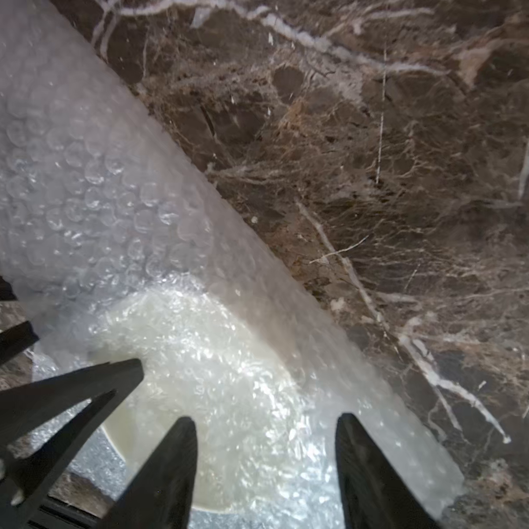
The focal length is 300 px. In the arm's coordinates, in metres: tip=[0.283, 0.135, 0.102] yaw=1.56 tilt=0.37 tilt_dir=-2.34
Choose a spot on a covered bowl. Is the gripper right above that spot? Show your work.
Covered bowl: at (210, 366)
Where the gripper would land: (289, 370)
Error right in the picture ≈ -0.039 m
Error up in the picture ≈ -0.004 m
Picture right, in the arm's axes = (cos(yaw), sin(yaw)) = (cos(1.56), sin(1.56)) = (0.011, 1.000)
Picture up, in the arm's axes = (-sin(yaw), cos(yaw)) = (-1.000, 0.011)
Move = error right × picture right + error up × picture up = -0.039 × (0.011, 1.000) + (-0.004) × (-1.000, 0.011) = (0.004, -0.039) m
New position = tip + move = (0.283, 0.135) + (0.004, -0.039) = (0.287, 0.096) m
Distance to move = √(0.004² + (-0.039)²) = 0.039 m
Lined up (within 0.02 m)? 0.039 ≥ 0.02, so no
